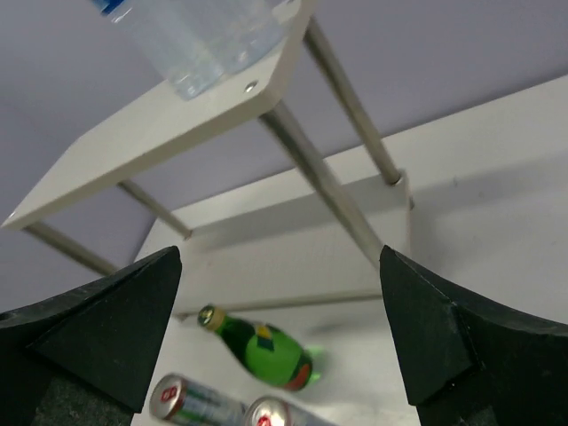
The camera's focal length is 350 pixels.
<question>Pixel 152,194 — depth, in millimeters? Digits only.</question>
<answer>1011</answer>
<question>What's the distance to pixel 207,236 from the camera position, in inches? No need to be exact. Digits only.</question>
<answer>28</answer>
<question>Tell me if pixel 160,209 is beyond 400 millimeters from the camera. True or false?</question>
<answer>True</answer>
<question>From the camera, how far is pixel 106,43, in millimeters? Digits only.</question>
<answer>658</answer>
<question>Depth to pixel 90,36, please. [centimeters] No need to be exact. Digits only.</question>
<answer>65</answer>
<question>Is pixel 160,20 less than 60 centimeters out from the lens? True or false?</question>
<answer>True</answer>
